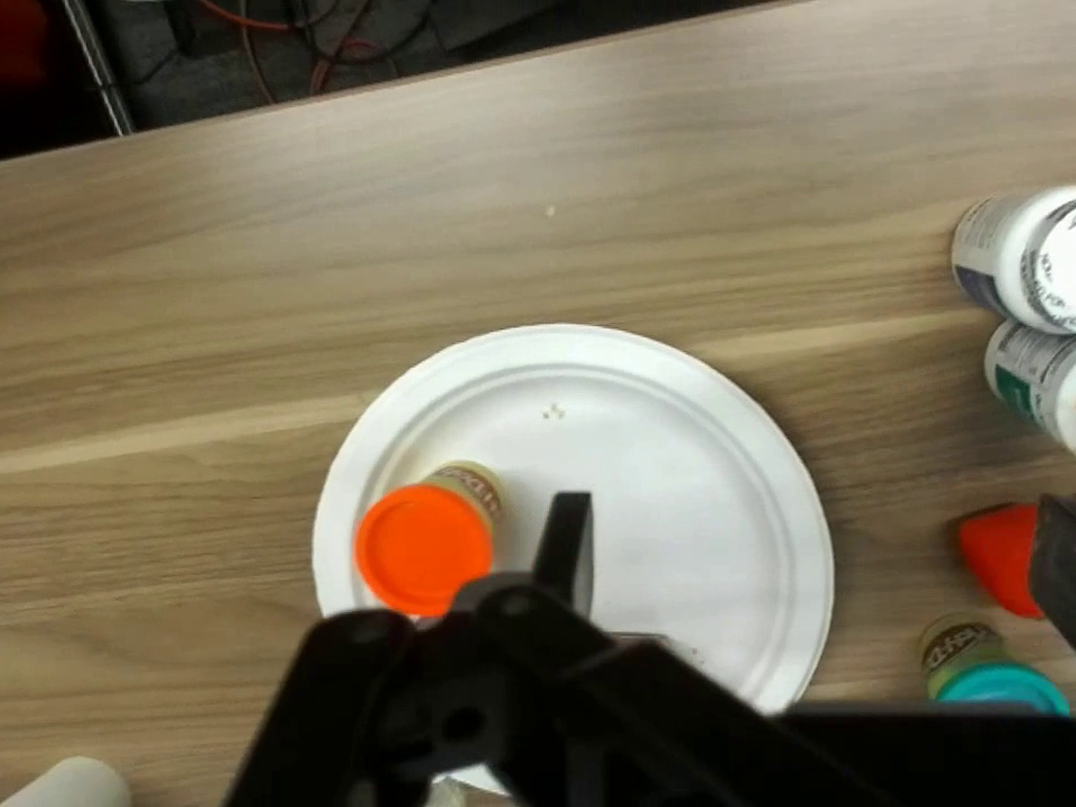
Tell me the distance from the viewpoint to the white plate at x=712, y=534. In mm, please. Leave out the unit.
354
